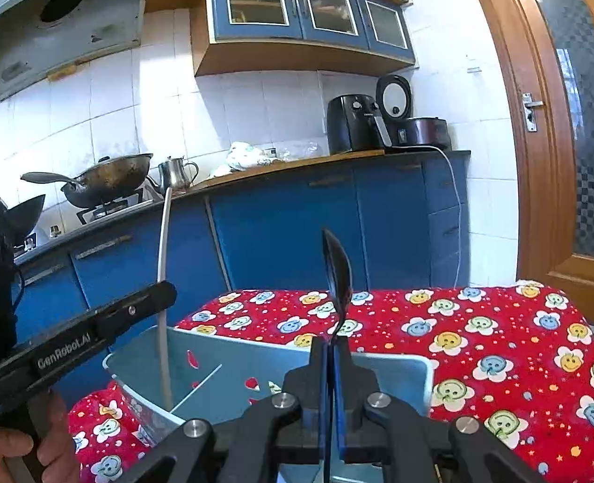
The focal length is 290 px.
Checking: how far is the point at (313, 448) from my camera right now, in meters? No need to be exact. About 0.06 m.
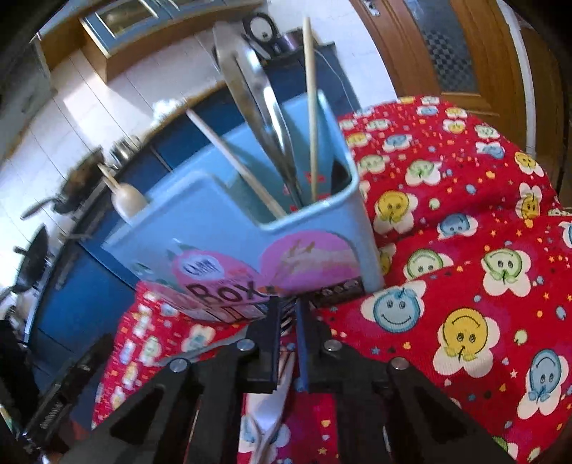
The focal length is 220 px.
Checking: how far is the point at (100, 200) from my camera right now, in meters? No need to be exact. About 0.47 m.
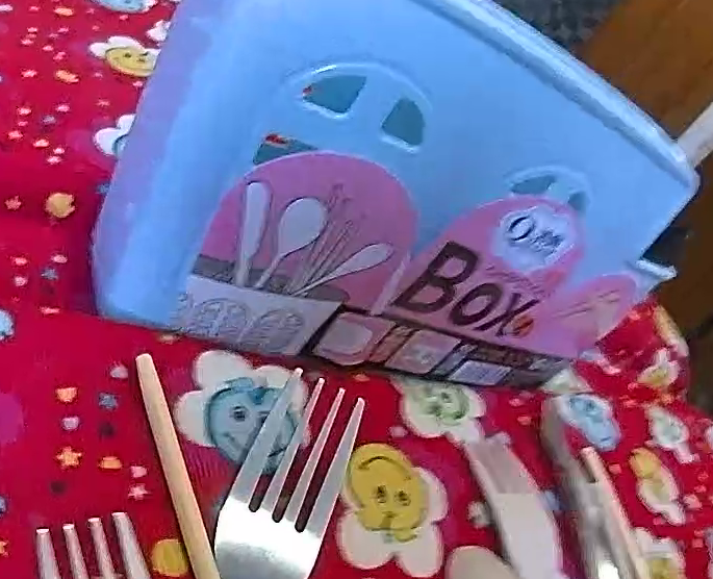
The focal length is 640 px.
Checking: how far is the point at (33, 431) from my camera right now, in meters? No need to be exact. About 0.12 m.
